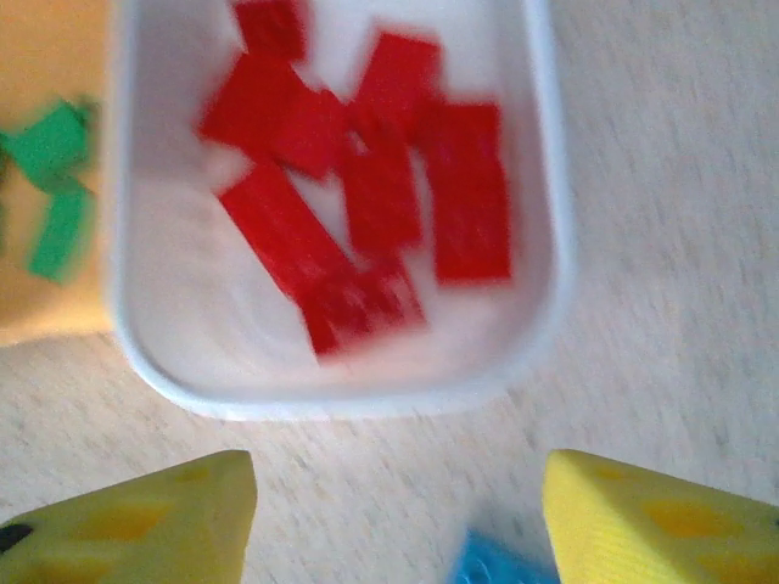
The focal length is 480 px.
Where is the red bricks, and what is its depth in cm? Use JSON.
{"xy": [376, 207], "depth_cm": 20.4}
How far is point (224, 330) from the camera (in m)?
0.225
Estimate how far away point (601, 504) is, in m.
0.069
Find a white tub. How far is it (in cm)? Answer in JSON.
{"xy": [365, 399], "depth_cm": 15.1}
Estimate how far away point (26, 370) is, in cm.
24.7
